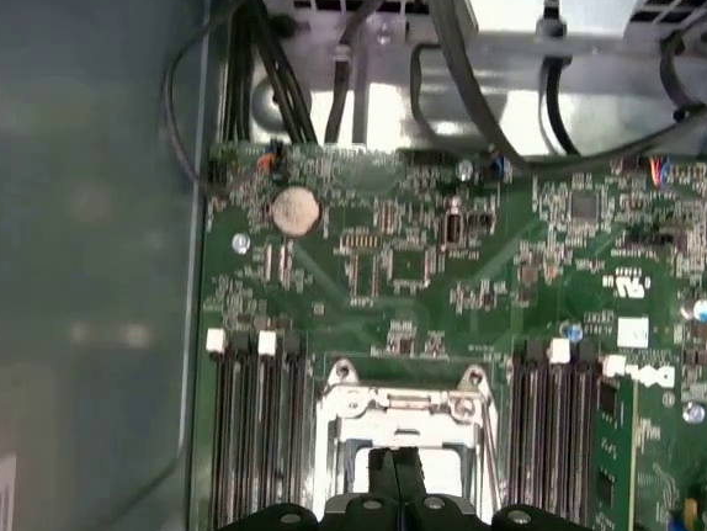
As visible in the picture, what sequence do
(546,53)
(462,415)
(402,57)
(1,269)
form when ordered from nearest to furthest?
(1,269) → (546,53) → (462,415) → (402,57)

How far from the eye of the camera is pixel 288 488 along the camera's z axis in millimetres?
204

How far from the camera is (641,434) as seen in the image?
0.201 metres

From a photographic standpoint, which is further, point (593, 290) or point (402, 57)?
point (402, 57)

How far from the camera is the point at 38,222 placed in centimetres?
10.7

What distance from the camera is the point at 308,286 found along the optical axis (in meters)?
0.209

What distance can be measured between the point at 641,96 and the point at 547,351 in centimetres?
12.8

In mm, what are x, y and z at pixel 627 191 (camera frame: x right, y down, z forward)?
(117, -32, 205)

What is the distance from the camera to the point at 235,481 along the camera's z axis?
20.4cm

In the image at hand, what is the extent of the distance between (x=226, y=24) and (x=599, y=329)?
214 millimetres

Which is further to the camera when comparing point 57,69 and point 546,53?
point 546,53

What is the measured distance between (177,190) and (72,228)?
0.233 feet

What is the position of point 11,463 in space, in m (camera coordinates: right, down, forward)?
(-0.074, 0.043, 0.105)

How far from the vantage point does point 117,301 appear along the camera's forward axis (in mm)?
147

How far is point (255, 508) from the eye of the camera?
204 mm

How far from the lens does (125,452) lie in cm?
15.7

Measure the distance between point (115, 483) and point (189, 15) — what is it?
0.169 metres

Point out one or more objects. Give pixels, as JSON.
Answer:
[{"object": "cpu", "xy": [375, 462]}]
